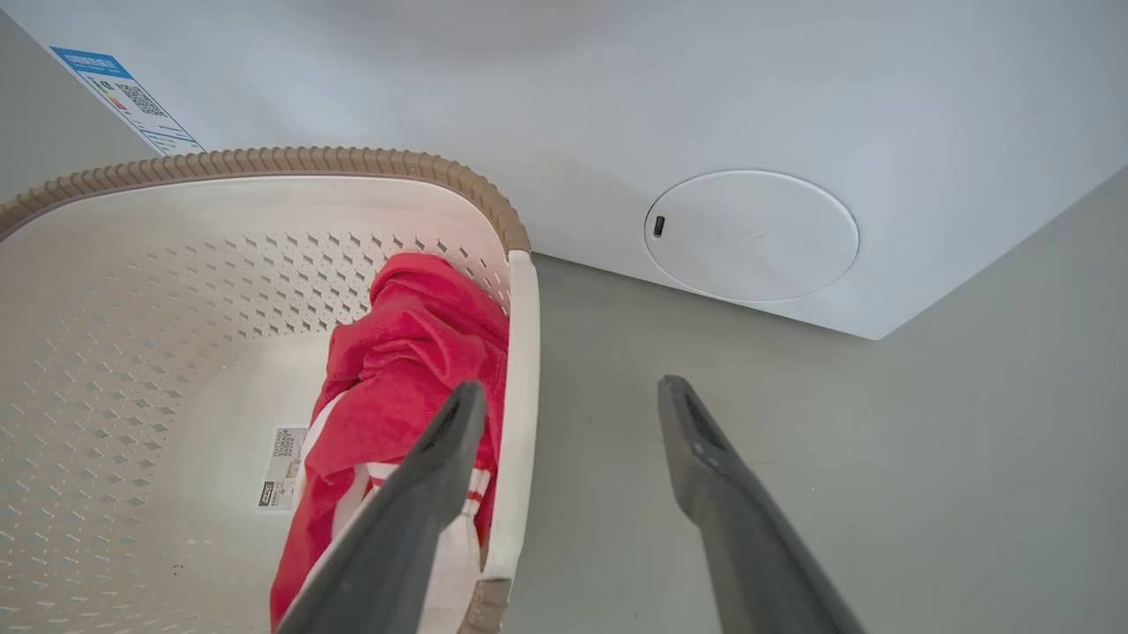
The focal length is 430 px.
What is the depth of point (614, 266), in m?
0.28
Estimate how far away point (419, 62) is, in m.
0.18
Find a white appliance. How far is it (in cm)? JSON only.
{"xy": [910, 121], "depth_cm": 13.5}
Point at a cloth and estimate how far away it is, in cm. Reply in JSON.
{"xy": [425, 344], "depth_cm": 17.1}
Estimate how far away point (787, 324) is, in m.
0.28
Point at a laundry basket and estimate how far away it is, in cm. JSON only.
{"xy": [189, 262], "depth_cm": 23.3}
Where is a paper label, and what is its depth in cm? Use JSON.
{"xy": [284, 463], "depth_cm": 26.9}
